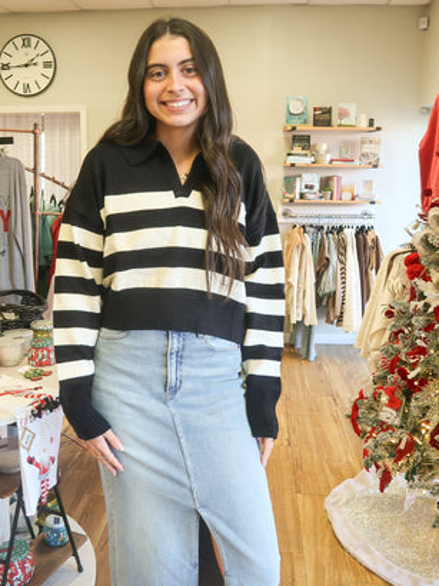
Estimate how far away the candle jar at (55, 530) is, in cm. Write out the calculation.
Endpoints: (55, 514), (55, 547)
Real size ≈ 11.9 cm
Size in pixels = 547 - 514 = 33 px
Focal length ≈ 570 px
Distance = focal length * real size / size in pixels = 570 * 11.9 / 33 = 205.5 cm
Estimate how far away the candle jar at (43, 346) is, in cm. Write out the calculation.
Endpoints: (42, 319), (41, 367)
Real size ≈ 16.4 cm
Size in pixels = sqrt((42 - 41)^2 + (367 - 319)^2) = 48 px
Distance = focal length * real size / size in pixels = 570 * 16.4 / 48 = 194.8 cm
